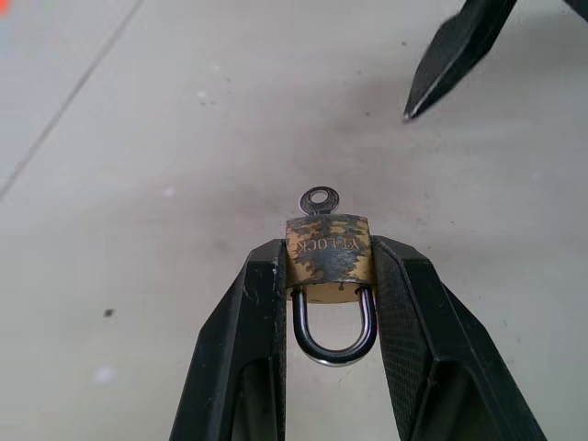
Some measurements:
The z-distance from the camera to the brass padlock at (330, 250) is 4 inches.
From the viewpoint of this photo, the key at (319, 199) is 4 inches away.
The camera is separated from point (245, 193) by 7 inches.
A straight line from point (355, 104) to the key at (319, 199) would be 5 inches long.
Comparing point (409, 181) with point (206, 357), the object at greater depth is point (409, 181).
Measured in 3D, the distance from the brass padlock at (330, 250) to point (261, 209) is 4 inches.
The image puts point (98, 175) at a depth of 8 inches.
